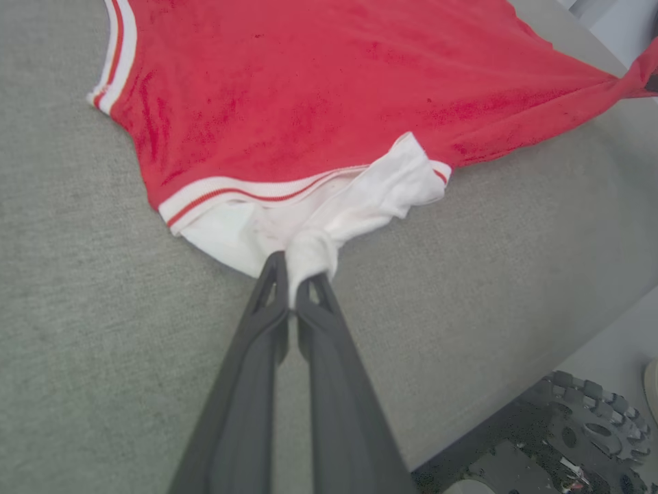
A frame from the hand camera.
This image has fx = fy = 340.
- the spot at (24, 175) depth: 152 mm
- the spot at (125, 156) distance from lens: 171 mm
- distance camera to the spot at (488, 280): 234 mm
